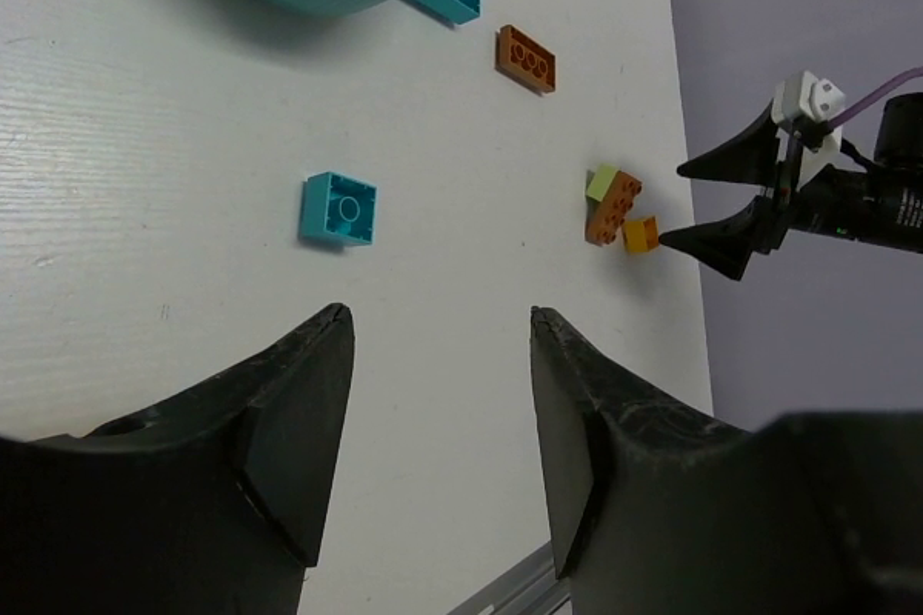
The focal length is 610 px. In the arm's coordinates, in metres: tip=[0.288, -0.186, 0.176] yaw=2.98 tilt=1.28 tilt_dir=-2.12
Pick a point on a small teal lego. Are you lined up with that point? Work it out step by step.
Small teal lego: at (337, 209)
Spot straight below the gripper: (146, 341)
Error right in the image ≈ 0.077 m
Error up in the image ≈ 0.069 m
Image right, in the arm's axes = (cos(yaw), sin(yaw)) = (cos(2.98), sin(2.98)) = (-0.987, 0.161)
Image up, in the arm's axes = (-sin(yaw), cos(yaw)) = (-0.161, -0.987)
Move = error right · image right + error up · image up = 0.077 · (-0.987, 0.161) + 0.069 · (-0.161, -0.987) = (-0.087, -0.056) m
New position = tip + move = (0.288, -0.186) + (-0.087, -0.056) = (0.201, -0.242) m
Distance to move = √((-0.087)² + (-0.056)²) = 0.103 m
Lined up (within 0.02 m)? 0.103 ≥ 0.02, so no
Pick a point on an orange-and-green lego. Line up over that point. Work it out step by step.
Orange-and-green lego: at (613, 203)
Spot straight below the gripper: (146, 341)
Error right in the image ≈ 0.364 m
Error up in the image ≈ 0.136 m
Image right, in the arm's axes = (cos(yaw), sin(yaw)) = (cos(2.98), sin(2.98)) = (-0.987, 0.161)
Image up, in the arm's axes = (-sin(yaw), cos(yaw)) = (-0.161, -0.987)
Move = error right · image right + error up · image up = 0.364 · (-0.987, 0.161) + 0.136 · (-0.161, -0.987) = (-0.381, -0.076) m
New position = tip + move = (0.288, -0.186) + (-0.381, -0.076) = (-0.093, -0.262) m
Distance to move = √((-0.381)² + (-0.076)²) = 0.389 m
Lined up before moving (within 0.02 m)? 0.389 ≥ 0.02, so no
